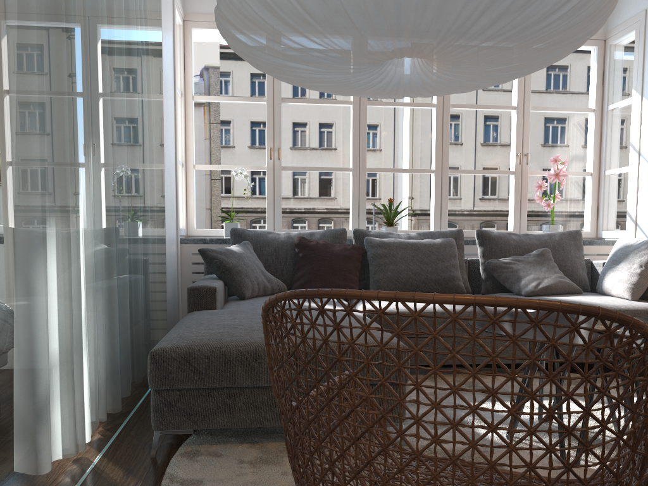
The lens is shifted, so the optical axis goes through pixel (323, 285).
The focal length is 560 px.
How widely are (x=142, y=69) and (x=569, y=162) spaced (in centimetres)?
5244

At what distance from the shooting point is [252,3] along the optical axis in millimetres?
1797

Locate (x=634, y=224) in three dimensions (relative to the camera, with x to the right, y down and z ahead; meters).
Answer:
(2.40, -0.47, 4.32)

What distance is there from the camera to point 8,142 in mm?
1324

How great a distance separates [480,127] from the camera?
5176 centimetres

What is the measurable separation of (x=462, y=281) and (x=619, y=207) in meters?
47.4

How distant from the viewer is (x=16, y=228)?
4.48ft

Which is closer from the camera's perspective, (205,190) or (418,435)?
(418,435)

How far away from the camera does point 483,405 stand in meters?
2.67

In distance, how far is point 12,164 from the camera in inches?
52.9

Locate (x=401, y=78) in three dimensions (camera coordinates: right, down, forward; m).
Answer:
(0.32, -0.86, 2.33)

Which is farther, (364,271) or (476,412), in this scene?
(364,271)

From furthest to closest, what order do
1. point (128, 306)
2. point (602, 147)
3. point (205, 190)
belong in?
point (205, 190)
point (602, 147)
point (128, 306)

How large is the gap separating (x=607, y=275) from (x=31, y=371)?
3457 millimetres

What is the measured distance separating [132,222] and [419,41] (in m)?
1.51

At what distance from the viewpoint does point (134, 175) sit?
8.65 feet

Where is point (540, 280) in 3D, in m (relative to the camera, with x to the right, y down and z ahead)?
(1.43, -0.03, 3.69)

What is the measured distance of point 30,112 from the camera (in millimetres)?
1452

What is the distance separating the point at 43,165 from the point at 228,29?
880 mm

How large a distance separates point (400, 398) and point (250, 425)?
1.31 m

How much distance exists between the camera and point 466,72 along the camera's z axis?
2166 millimetres

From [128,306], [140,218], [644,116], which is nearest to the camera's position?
[128,306]

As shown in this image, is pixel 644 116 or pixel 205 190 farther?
pixel 205 190
